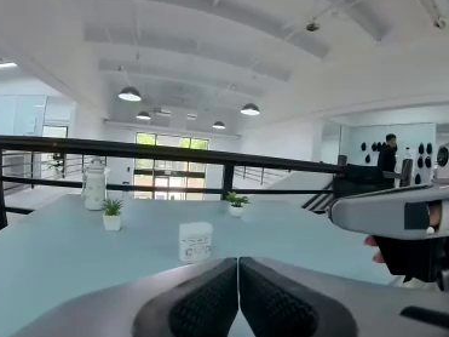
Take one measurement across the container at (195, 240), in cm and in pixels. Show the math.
Real size ≈ 6.8 cm
Opposite edges: (179, 243), (211, 243)
Size in the image = 211 − 179 = 32 px
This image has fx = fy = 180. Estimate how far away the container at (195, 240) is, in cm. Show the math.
Distance = focal length × real size / size in the image = 180 × 6.8 / 32 = 38.2 cm
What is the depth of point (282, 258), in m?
0.43
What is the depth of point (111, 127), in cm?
528.4
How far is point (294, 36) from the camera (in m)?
3.37
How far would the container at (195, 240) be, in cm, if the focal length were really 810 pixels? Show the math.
Distance = focal length × real size / size in the image = 810 × 6.8 / 32 = 172.1 cm
